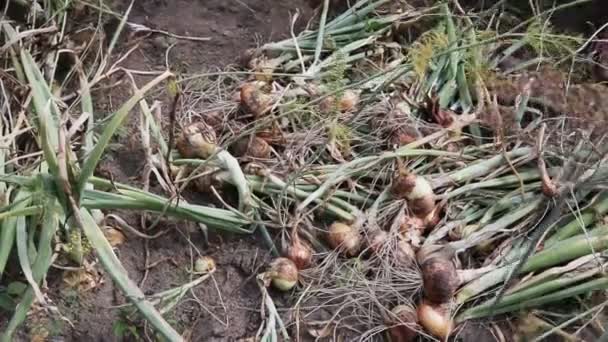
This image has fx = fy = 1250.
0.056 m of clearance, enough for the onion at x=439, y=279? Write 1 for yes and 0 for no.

0

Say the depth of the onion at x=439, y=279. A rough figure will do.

1.9 m

